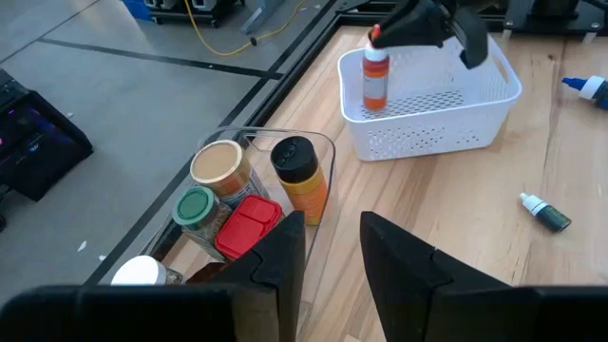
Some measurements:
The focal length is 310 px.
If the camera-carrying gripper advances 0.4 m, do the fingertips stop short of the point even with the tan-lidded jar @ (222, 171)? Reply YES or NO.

NO

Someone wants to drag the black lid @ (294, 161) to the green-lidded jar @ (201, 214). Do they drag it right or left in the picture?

left

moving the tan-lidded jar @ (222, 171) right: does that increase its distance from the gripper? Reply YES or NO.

NO

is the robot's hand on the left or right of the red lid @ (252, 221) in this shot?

right

